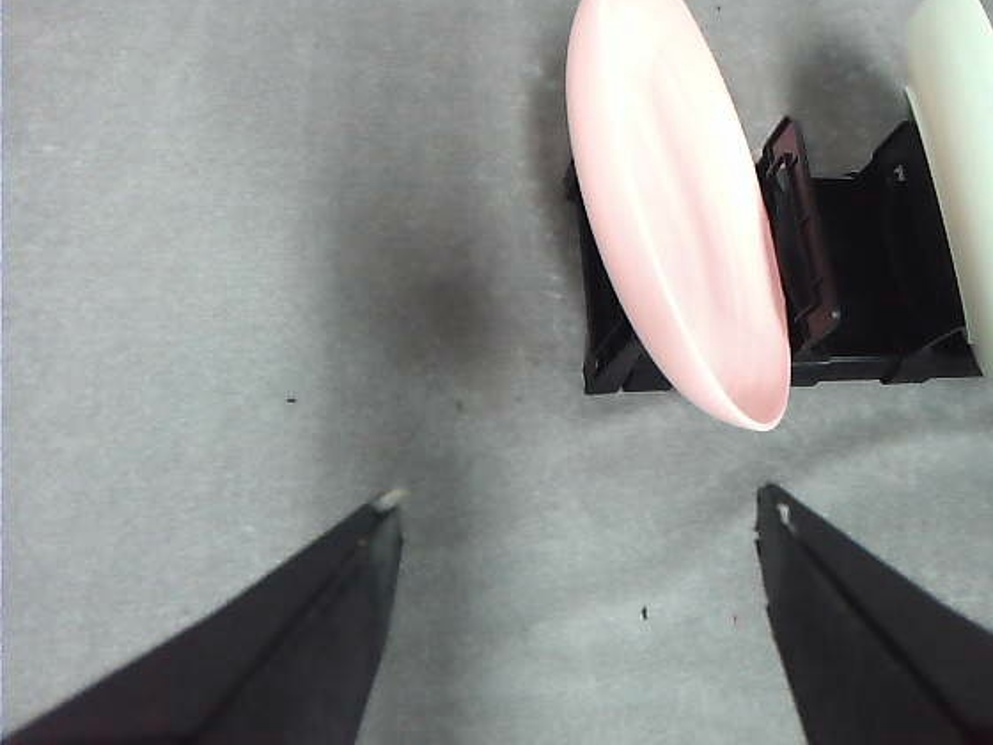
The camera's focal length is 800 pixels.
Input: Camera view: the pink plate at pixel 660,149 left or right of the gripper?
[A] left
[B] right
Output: B
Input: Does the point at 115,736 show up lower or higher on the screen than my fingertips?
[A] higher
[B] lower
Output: B
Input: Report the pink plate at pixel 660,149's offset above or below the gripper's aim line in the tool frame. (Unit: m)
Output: 0.017 m up
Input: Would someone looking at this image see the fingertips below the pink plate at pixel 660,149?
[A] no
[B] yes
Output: B
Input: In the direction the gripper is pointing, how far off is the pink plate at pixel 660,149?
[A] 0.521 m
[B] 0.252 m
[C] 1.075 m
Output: B
